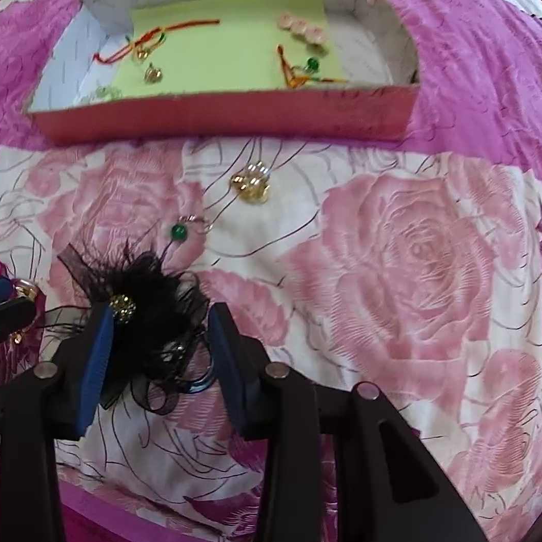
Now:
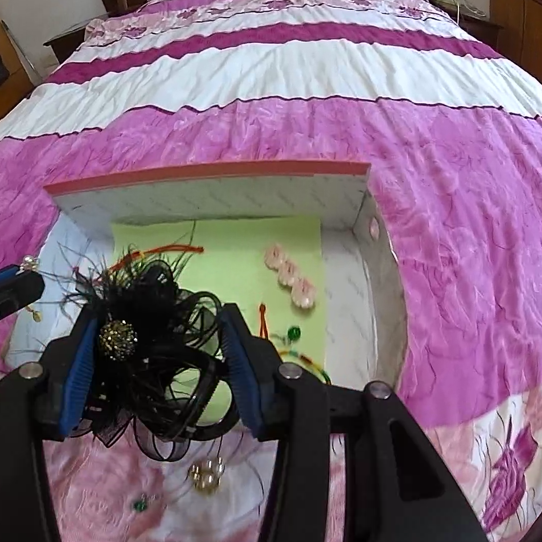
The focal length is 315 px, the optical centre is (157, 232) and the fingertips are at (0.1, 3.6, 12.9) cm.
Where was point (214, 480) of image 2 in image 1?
[259, 182]
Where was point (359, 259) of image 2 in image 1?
[362, 30]
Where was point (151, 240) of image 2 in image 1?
[171, 19]
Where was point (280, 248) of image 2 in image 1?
[290, 15]
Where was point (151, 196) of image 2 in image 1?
out of view
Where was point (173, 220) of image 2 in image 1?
out of view
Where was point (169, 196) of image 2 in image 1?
out of view
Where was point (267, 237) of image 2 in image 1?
[277, 9]
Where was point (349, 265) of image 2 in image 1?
[355, 33]
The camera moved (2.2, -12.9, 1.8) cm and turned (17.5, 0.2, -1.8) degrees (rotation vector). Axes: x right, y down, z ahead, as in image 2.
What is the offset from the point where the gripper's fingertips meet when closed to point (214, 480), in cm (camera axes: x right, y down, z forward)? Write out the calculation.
In image 1: (259, 182)
Lens distortion: too large to triangulate
Depth by eye ~ 15.2 cm
Right of the camera ~ 3.6 cm
Down from the camera ~ 15.7 cm
Offset = (right, down, depth) - fingertips = (3.6, 15.7, 15.2) - (0.1, 3.6, 12.9) = (3.5, 12.1, 2.3) cm
If I closed now, would that point be between the fingertips? no
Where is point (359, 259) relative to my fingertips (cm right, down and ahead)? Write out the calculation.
In image 1: (362, 30)
Lens distortion: too large to triangulate
Depth by eye ~ 21.5 cm
Right of the camera ~ 16.2 cm
Down from the camera ~ 2.1 cm
Offset = (right, down, depth) - fingertips = (16.2, 2.1, 21.5) - (0.1, 3.6, 12.9) = (16.1, -1.5, 8.6) cm
If I closed now, would that point be between the fingertips? no
